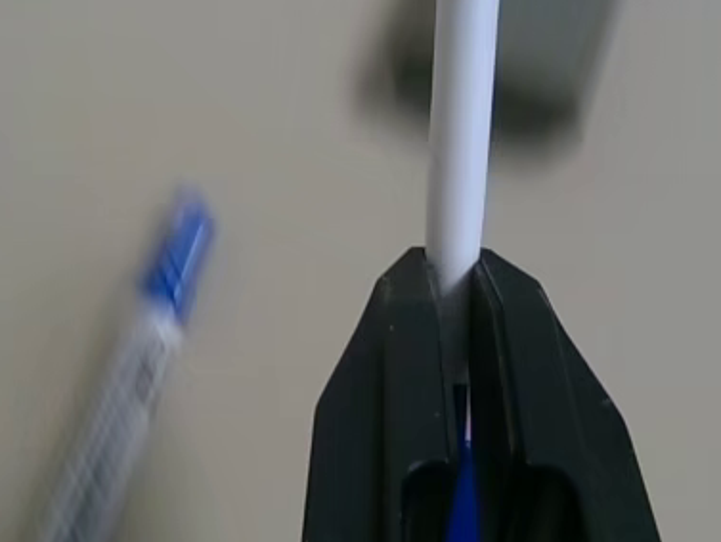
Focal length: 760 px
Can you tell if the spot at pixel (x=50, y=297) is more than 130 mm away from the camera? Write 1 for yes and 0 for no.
1
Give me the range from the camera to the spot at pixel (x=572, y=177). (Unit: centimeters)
23.9 cm
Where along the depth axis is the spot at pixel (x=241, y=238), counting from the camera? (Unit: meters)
0.222 m
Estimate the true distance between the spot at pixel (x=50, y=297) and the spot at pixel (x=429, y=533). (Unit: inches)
6.4 in
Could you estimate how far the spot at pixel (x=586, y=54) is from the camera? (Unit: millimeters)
248 mm
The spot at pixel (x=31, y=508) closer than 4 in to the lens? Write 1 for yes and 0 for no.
0
